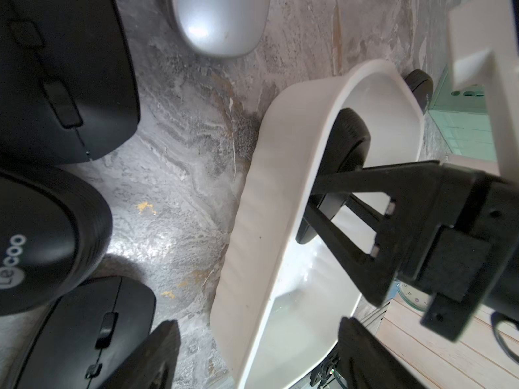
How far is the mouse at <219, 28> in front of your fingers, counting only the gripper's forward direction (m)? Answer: 0.07 metres forward.
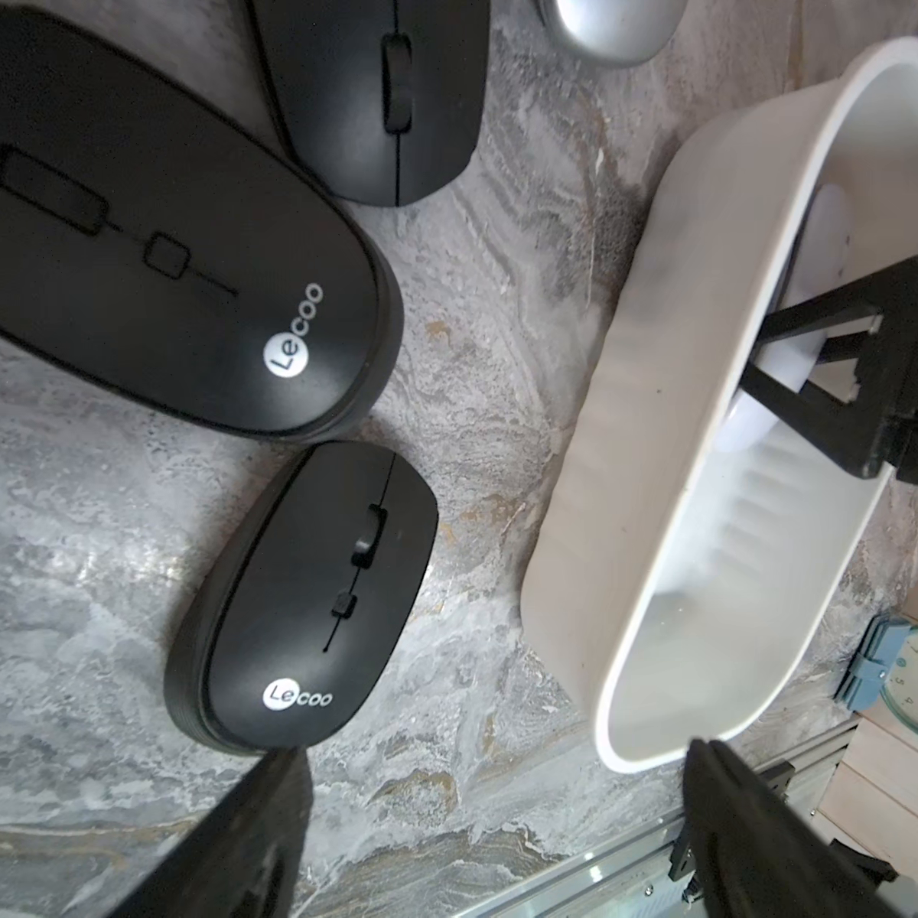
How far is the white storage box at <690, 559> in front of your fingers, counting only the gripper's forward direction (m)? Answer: 0.18 metres forward.
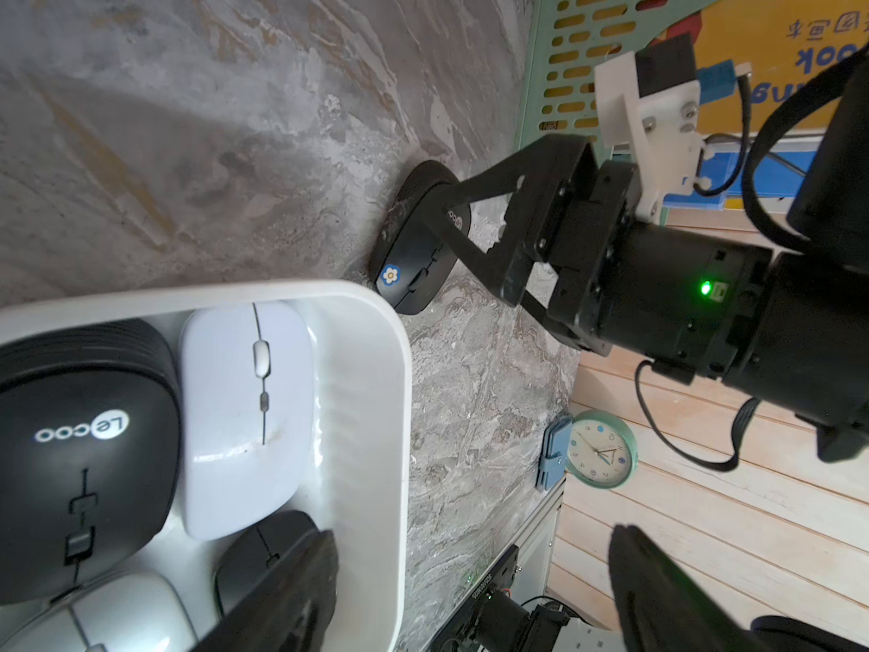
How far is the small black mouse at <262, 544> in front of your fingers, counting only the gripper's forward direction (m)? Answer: 0.06 metres forward.
